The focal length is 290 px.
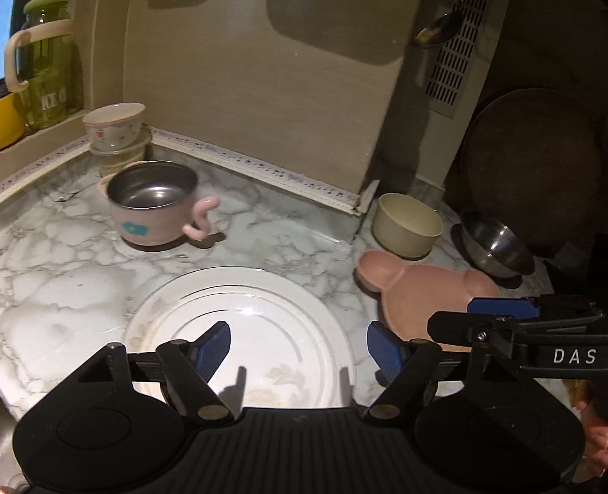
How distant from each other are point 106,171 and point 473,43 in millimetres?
708

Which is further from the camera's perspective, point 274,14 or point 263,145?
point 263,145

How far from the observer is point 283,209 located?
1.454ft

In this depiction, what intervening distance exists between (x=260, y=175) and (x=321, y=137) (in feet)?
0.362

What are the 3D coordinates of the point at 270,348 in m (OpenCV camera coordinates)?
(-0.031, 0.097, 0.266)

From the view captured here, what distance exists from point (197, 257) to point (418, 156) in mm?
472

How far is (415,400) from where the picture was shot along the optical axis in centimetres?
6.5

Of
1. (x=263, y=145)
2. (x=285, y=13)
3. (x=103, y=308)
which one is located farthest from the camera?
(x=263, y=145)

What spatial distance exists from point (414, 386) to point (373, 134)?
0.336 meters

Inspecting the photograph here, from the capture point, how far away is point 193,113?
0.419 meters

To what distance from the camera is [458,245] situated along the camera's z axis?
0.519 meters

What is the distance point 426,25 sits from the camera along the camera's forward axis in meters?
0.254

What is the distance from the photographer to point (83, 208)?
0.368 metres

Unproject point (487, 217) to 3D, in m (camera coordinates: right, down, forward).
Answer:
(0.394, -0.065, 0.541)

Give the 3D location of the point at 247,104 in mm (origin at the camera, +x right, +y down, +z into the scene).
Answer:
(-81, -206, 382)

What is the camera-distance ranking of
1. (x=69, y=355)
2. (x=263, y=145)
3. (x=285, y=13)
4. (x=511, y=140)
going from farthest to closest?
(x=511, y=140) → (x=263, y=145) → (x=285, y=13) → (x=69, y=355)

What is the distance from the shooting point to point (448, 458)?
4.0 centimetres

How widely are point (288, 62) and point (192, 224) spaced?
24.6 cm

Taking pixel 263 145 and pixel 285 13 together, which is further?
pixel 263 145

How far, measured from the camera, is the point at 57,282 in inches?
10.31

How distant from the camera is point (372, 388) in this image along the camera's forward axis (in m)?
0.270

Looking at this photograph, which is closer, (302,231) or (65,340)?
(65,340)

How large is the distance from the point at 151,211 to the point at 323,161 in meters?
0.234
